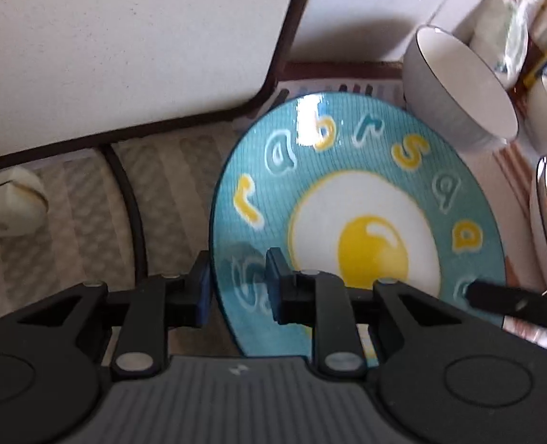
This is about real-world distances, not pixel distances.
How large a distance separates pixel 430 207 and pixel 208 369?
0.688 ft

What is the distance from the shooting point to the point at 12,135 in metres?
0.129

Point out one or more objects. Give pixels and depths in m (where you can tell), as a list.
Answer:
- black cable (133, 206)
- large white board (66, 1): 0.091 m
- teal plate (357, 216): 0.206 m

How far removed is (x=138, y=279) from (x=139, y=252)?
13 mm

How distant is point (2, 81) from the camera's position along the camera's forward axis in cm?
10.3

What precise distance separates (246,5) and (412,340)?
139 millimetres

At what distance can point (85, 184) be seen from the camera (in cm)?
16.1

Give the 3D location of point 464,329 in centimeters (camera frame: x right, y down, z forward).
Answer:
(4.5, 2.6, 7.3)

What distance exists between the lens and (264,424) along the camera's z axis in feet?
0.168

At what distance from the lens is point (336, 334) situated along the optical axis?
74 millimetres

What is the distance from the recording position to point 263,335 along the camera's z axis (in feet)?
0.461

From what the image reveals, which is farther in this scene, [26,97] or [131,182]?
[131,182]

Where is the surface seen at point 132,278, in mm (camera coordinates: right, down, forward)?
(-64, 28, 155)

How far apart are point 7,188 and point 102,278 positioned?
0.061 metres

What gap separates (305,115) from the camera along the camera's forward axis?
195 millimetres

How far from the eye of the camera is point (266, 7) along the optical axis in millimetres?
138

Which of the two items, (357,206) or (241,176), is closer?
(241,176)
